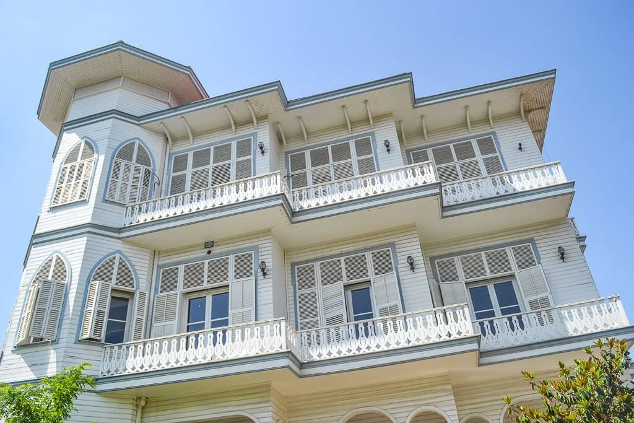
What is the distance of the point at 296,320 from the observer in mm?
12562

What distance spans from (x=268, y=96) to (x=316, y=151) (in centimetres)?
214

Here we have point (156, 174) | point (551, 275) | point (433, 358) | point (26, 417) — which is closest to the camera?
point (26, 417)

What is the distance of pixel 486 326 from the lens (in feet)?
36.8

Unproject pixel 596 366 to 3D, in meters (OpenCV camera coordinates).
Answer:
(3.67, 2.03, 6.74)

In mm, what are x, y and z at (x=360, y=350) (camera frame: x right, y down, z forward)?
(894, 2894, 10680)

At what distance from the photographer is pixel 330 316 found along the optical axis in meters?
12.4

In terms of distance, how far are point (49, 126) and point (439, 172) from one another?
13327mm

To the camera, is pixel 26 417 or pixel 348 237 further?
pixel 348 237

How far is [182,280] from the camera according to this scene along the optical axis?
13141 millimetres

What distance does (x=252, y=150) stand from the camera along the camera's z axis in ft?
49.3

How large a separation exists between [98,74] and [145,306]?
832 centimetres

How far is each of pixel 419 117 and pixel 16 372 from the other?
1238 centimetres

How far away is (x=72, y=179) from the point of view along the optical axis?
14555mm

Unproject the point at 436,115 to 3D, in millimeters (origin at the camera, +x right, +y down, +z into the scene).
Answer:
(3612, -2893, 15500)

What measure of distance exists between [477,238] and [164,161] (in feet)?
31.0

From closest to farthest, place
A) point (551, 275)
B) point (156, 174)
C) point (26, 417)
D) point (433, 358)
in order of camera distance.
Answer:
1. point (26, 417)
2. point (433, 358)
3. point (551, 275)
4. point (156, 174)

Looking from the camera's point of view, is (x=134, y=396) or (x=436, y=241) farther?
(x=436, y=241)

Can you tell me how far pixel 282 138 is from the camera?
15.9 metres

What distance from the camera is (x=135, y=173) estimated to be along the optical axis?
14789 millimetres

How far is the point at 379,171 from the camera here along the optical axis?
1305 cm

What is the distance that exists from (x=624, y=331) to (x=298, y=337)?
6.66 meters
